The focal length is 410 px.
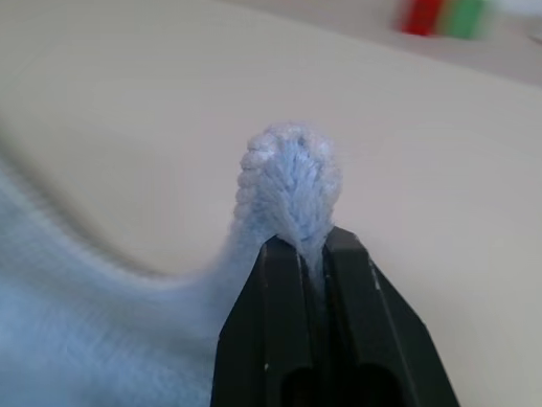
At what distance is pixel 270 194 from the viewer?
92 millimetres

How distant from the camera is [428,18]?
1.472 feet

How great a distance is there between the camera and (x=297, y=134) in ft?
0.320

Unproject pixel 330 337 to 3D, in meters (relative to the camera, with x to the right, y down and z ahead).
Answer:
(0.010, 0.023, 0.070)

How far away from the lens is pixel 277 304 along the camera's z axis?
0.067m

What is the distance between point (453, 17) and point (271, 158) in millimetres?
446

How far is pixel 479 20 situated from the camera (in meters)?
0.459

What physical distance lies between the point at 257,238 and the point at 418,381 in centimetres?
5.2

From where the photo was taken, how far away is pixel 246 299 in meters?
0.073

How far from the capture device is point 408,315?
0.069 metres

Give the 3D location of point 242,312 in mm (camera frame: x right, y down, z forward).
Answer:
(-5, 19, 70)

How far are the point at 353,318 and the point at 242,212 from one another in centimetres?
4.8

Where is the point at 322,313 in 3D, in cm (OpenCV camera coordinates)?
(0.9, 2.0, 7.3)

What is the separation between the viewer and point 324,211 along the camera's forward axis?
0.286 feet

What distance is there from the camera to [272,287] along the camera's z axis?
0.071 m
